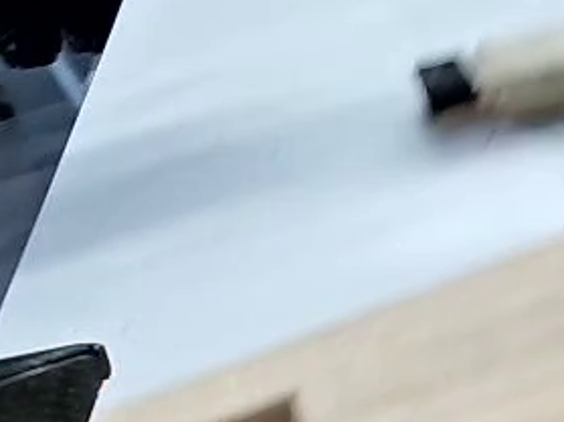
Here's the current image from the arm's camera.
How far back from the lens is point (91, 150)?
38cm
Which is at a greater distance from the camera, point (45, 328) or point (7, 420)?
Point (45, 328)
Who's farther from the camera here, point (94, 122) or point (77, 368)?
Point (94, 122)
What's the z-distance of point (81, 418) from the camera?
9cm
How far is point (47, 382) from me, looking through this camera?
9cm
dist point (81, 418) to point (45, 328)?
17cm
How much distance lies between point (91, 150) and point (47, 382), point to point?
30cm
